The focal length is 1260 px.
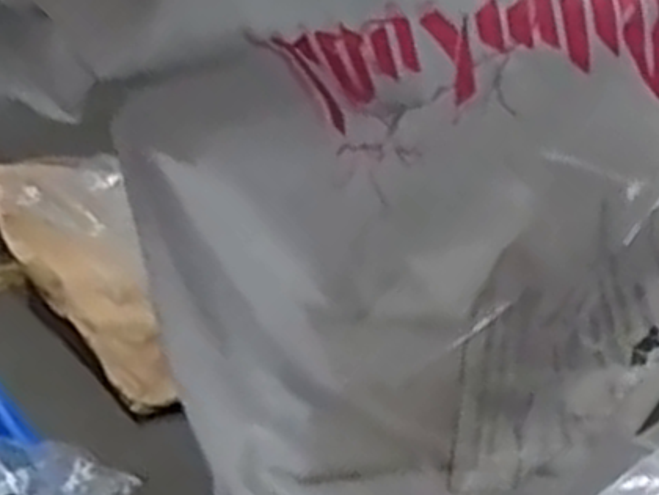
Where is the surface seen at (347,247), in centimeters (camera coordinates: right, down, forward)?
(1.2, 0.0, 75.2)

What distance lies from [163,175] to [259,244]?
7.9 centimetres

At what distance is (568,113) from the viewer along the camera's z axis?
68.2 centimetres

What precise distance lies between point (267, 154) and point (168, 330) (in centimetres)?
16.4

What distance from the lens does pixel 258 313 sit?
80.4cm

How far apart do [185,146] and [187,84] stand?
40mm

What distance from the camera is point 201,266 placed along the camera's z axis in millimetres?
827

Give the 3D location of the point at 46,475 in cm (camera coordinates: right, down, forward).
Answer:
(-22.0, 18.0, 106.4)

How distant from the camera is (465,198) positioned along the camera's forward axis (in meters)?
0.723

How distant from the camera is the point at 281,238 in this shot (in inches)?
30.76

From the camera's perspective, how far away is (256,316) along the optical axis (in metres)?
0.804

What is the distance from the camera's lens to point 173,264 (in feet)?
2.768

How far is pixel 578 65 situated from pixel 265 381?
0.288 meters

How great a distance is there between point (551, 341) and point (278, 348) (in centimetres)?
20.5

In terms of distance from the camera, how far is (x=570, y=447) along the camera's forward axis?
640mm

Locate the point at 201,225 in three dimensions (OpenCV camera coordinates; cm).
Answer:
(-7.8, -1.4, 81.6)

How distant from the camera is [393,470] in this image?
2.438 feet

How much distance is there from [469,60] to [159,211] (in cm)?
26.6
